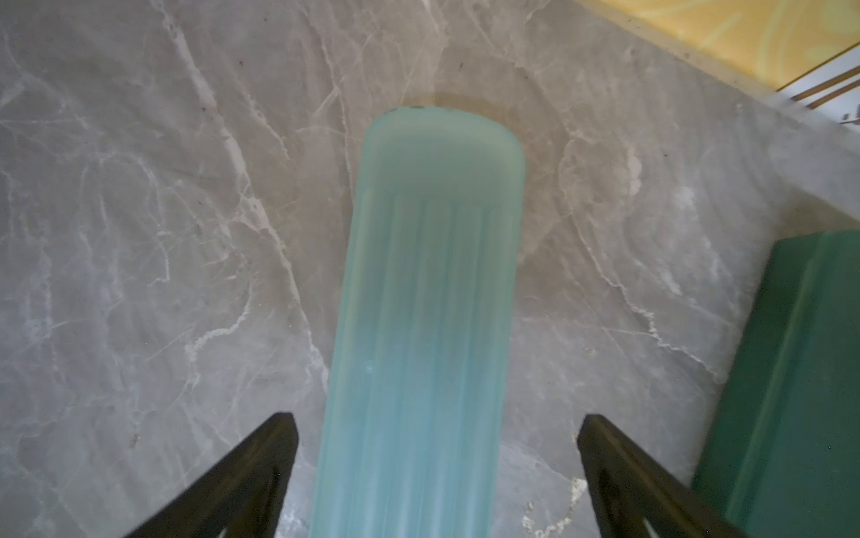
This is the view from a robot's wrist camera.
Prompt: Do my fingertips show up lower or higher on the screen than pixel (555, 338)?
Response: lower

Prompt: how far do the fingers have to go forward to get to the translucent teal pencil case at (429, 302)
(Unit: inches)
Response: 2.4

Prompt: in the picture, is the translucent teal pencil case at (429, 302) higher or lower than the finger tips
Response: higher

